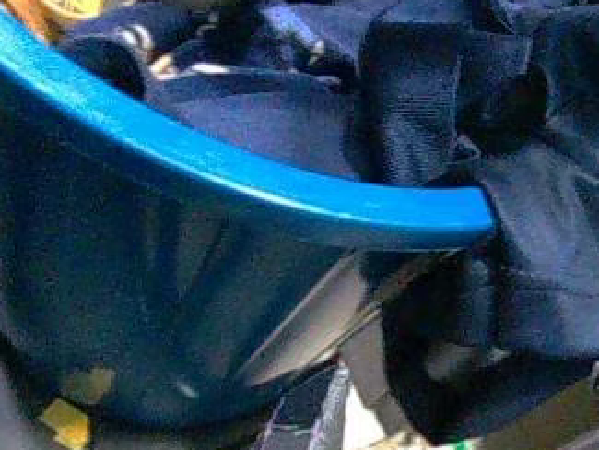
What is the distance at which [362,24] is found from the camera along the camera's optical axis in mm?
330

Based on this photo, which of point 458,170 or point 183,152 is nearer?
point 183,152

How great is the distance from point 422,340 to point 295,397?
0.614ft

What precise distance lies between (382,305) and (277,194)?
0.109m

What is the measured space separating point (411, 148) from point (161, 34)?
115 millimetres

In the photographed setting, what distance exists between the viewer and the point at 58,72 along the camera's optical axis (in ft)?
0.624

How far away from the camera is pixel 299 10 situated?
13.08 inches

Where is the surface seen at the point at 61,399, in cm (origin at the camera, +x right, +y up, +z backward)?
(-12.8, -9.5, -41.4)

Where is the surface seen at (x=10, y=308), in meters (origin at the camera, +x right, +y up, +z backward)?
(-0.131, -0.039, -0.352)

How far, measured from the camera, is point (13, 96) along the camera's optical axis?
7.53 inches

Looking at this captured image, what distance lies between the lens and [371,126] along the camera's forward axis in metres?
0.260

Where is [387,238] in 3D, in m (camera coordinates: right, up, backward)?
(0.025, -0.004, -0.208)

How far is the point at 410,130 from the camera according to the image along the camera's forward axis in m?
0.248

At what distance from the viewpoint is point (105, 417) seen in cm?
41.6

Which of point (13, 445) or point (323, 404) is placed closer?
point (323, 404)

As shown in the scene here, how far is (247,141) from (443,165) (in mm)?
64

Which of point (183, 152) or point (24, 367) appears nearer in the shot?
point (183, 152)

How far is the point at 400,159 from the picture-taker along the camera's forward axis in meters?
0.246

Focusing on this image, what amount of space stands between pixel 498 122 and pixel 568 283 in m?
0.060

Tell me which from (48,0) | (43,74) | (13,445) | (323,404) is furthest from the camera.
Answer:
(13,445)

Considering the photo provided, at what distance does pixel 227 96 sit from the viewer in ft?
0.872

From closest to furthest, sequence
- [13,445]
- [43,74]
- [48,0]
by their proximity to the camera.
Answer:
[43,74] → [48,0] → [13,445]
